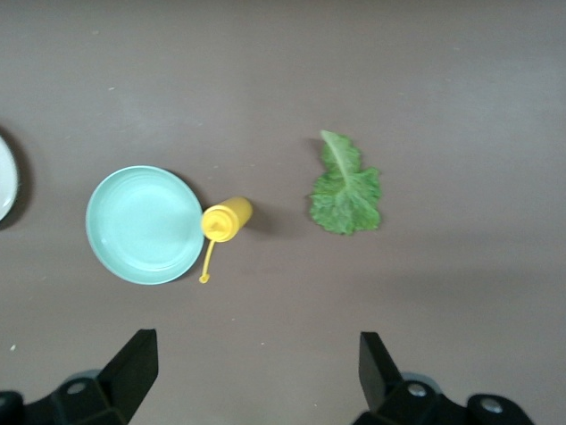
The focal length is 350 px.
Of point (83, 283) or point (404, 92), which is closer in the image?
point (404, 92)

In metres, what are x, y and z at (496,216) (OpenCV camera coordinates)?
(0.344, 0.006, 0.549)

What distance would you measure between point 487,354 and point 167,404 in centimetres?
58.2

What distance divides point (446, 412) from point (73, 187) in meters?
0.643

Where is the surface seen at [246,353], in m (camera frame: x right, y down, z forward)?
(-0.064, 0.251, 0.614)

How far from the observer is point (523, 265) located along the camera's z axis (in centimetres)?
55.7

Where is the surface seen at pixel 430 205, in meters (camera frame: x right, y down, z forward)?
(0.238, -0.011, 0.554)

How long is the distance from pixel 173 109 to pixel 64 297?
1.290 feet

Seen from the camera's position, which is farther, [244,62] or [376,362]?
[244,62]

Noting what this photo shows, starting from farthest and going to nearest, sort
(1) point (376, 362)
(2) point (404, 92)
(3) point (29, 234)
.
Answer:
(3) point (29, 234) → (2) point (404, 92) → (1) point (376, 362)

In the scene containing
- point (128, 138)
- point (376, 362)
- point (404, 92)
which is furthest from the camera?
point (128, 138)

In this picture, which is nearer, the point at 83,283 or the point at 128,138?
the point at 128,138

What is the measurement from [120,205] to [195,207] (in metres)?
0.133

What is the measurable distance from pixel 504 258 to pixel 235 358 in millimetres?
489

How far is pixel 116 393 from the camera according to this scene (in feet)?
0.374

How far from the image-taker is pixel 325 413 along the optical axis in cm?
62.2

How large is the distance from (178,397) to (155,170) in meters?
0.421

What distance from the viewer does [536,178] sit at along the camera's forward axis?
53.6 cm

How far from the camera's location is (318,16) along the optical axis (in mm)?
522

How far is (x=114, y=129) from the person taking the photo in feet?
1.865

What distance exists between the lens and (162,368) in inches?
24.80

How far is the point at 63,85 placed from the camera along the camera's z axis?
1.845 feet

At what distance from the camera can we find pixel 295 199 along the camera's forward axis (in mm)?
568
